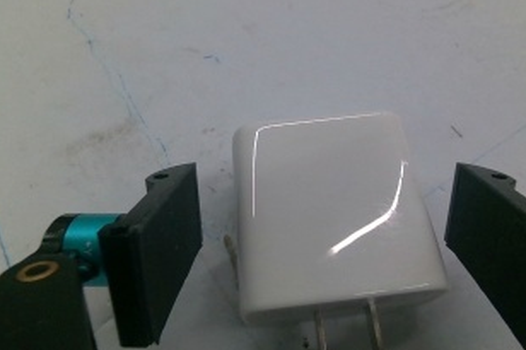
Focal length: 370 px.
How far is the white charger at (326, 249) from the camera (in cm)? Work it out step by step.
Real size: about 4.8 cm
Endpoints: (238, 257), (434, 240)
Size in the image = sqrt((434 - 238)^2 + (257 - 240)^2) = 197 px
Distance from the camera = focal length * real size / size in the image = 370 * 4.8 / 197 = 9.0 cm
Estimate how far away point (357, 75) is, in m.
0.143
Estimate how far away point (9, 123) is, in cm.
13.4
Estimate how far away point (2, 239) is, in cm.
11.4
